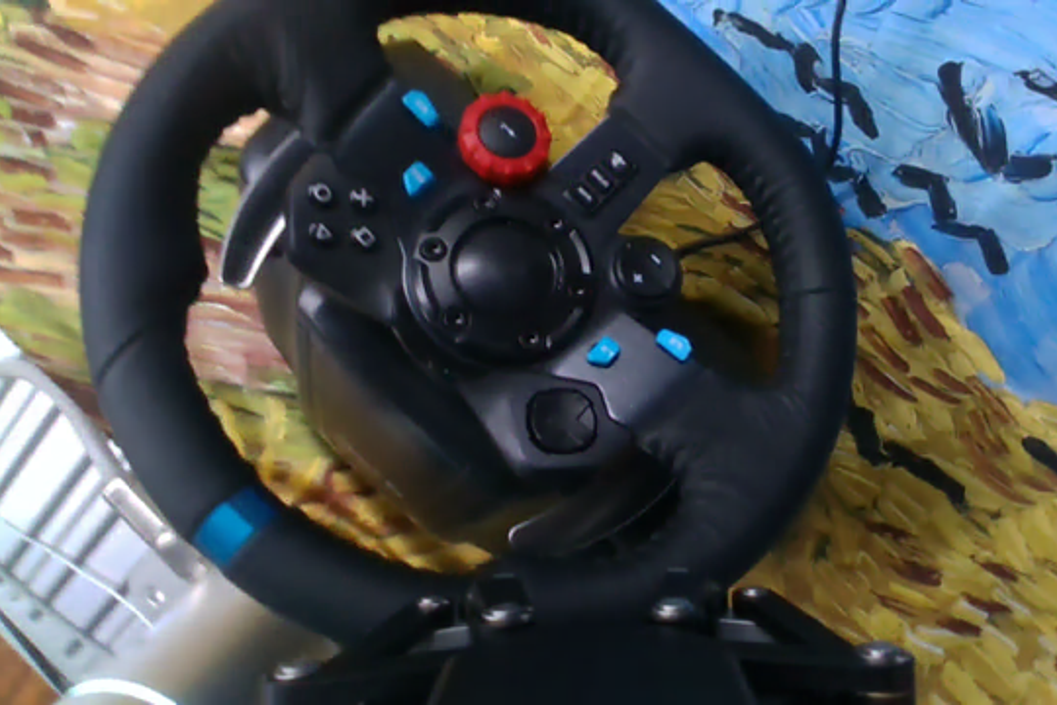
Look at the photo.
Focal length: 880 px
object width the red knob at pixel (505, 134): 3cm
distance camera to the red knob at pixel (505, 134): 33cm
